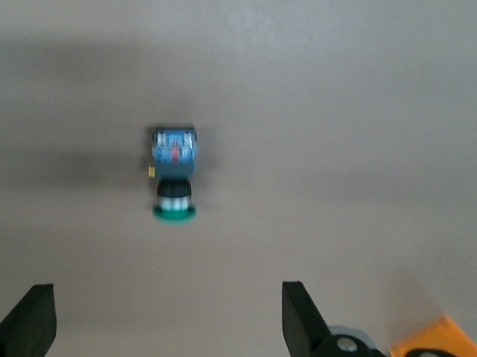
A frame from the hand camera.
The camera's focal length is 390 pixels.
**In your own frame, how far and which ways do you need to move to touch the orange block at pixel x=444, y=336? Report lengths in inches. Number only. Use signs: + is right and up and forward.**
10, -6, 8

